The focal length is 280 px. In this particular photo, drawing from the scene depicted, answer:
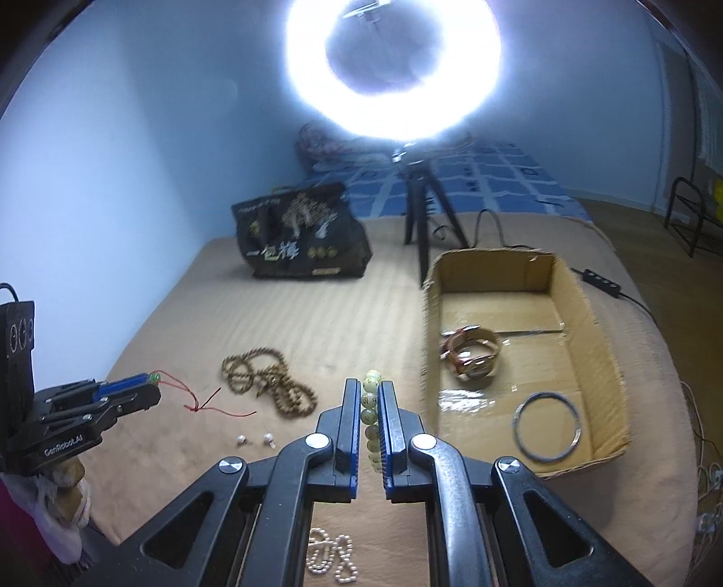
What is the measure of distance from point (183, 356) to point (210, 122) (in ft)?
2.35

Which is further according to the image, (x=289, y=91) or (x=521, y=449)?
(x=289, y=91)

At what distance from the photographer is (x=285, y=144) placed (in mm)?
983

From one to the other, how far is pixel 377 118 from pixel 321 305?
0.28m

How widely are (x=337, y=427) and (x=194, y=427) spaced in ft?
1.02

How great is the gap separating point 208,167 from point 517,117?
59.14 inches

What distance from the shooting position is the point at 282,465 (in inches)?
2.49

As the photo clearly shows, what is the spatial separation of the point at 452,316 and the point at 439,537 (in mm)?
306

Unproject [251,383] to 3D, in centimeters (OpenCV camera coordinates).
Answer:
(-14.1, 8.7, 32.6)

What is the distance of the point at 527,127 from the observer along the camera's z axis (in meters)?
1.08

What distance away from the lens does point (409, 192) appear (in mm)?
394

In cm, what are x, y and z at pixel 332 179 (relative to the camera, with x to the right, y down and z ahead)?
(-11.7, -51.7, 98.2)

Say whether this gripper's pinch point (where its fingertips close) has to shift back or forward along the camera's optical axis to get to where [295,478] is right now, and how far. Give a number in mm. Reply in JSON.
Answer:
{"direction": "back", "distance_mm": 70}

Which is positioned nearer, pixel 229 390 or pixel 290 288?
pixel 229 390

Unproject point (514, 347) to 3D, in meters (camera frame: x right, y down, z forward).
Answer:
(0.168, 0.037, 0.278)

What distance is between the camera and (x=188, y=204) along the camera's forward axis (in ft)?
2.02

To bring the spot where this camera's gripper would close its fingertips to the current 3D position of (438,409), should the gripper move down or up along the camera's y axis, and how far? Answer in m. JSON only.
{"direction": "down", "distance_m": 0.054}

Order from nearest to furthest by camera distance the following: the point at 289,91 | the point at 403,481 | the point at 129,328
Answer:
the point at 403,481 < the point at 129,328 < the point at 289,91

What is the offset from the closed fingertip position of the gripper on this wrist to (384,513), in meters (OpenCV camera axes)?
(0.017, 0.133, 0.063)

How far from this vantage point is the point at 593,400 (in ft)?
0.62

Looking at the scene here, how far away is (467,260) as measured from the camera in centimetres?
33.1

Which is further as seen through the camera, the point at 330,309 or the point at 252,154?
the point at 252,154

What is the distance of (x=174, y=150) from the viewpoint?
1.721 feet

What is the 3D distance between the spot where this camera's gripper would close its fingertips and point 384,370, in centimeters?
17.7

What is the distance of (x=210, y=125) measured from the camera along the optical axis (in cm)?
61.3

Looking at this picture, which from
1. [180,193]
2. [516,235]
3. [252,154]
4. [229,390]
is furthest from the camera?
[252,154]

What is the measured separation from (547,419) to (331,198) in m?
0.39
